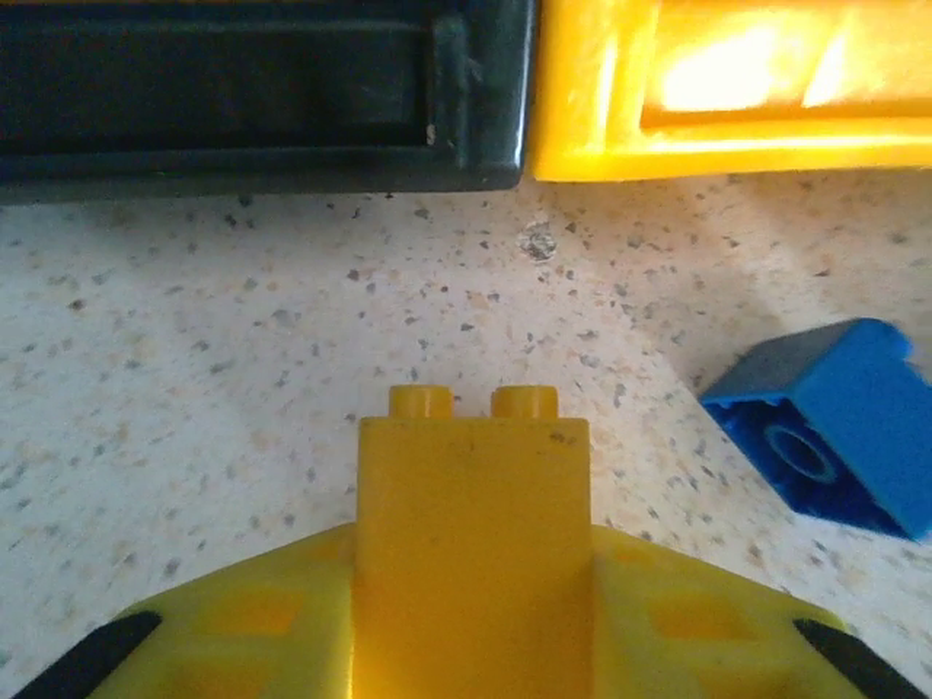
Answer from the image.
What's the straight-line gap from fingertip to the yellow container at x=727, y=89?
=> Distance is 0.084 meters.
Are my fingertips within 0.03 meters of the yellow lego at x=475, y=532?
=> Yes.
gripper-frame offset to the black container at x=261, y=89?
=> Roughly 0.032 meters left, 0.069 meters up and 0.025 meters forward.
